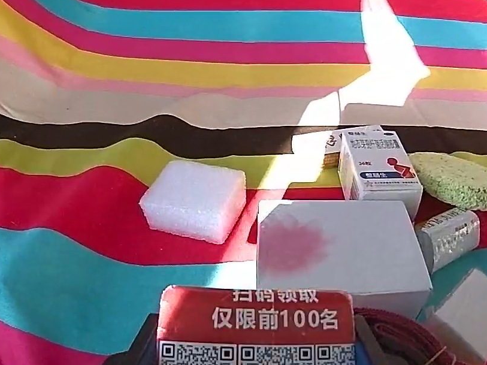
Side to side, the width of the white foam block seen at <193, 199> is about 62 millimetres.
The camera sees the striped cloth at a depth of 178 millimetres.
From the striped cloth seen at <30, 267> to the white foam block seen at <193, 199> it is 107 millimetres.
